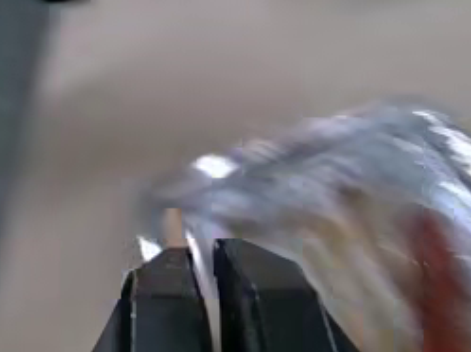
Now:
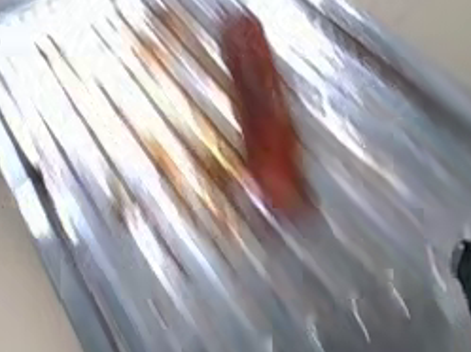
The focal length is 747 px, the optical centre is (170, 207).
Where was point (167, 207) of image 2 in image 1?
out of view
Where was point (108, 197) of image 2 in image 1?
out of view
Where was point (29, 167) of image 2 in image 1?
out of view
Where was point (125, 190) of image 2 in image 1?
out of view
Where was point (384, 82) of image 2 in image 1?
out of view
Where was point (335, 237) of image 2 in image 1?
out of view
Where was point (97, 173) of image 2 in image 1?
out of view
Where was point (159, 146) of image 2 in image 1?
out of view
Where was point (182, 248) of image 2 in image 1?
out of view
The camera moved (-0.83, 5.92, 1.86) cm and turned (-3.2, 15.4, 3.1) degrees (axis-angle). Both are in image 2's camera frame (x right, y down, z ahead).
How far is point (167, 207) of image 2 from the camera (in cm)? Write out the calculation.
Same point in image 1: out of view, so can't triangulate
Depth ≈ 23.7 cm
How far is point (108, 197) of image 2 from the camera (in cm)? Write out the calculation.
Same point in image 1: out of view, so can't triangulate
Depth ≈ 24.3 cm
